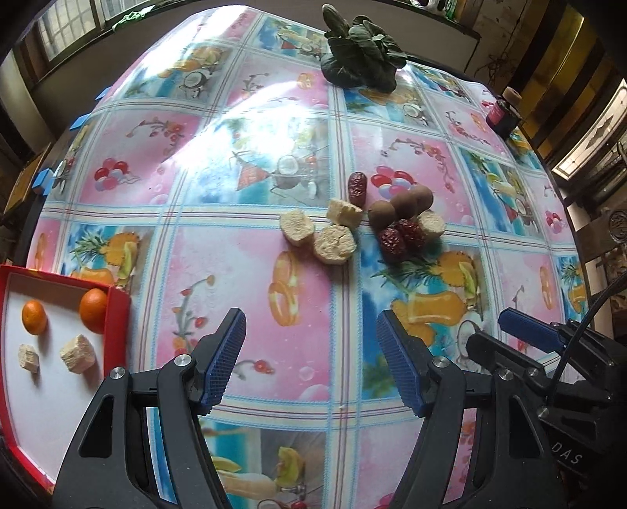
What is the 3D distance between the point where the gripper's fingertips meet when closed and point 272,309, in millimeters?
41

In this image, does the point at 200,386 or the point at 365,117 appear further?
the point at 365,117

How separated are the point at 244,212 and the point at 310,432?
6.80 inches

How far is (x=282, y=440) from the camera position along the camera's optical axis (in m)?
0.127

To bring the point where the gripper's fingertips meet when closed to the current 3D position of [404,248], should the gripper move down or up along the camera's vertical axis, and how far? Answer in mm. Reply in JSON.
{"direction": "up", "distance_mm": 40}

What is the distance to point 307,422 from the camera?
5.24 inches

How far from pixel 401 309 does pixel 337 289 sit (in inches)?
2.03

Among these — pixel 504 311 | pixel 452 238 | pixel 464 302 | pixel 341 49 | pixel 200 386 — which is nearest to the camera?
pixel 200 386

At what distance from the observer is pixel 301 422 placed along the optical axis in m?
0.133

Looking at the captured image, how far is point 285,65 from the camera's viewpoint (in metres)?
0.279

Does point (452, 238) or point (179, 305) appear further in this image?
point (452, 238)

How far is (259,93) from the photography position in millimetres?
254

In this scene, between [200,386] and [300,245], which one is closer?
[200,386]

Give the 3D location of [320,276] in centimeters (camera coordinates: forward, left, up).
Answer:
(17.3, -0.7, -1.5)

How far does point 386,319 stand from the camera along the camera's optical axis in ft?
0.341

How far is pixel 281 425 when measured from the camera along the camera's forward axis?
131mm

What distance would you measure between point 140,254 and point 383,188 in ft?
0.732

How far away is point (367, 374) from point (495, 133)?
17.51 inches

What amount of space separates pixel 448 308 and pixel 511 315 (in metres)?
0.056

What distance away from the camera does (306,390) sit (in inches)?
5.60

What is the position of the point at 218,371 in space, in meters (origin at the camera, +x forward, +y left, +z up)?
(0.077, 0.034, -0.042)

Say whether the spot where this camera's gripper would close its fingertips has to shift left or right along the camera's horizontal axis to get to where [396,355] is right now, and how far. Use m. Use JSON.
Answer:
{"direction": "right", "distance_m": 0.035}

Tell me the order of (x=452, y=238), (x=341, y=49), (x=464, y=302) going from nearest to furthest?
(x=464, y=302) < (x=452, y=238) < (x=341, y=49)

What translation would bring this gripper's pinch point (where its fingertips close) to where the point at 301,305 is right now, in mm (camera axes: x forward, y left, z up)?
(34, 6, 0)

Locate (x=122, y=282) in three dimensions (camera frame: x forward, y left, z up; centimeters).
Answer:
(15.8, 15.8, -2.2)

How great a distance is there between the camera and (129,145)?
0.633 feet

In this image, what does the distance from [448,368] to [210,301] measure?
0.498 ft
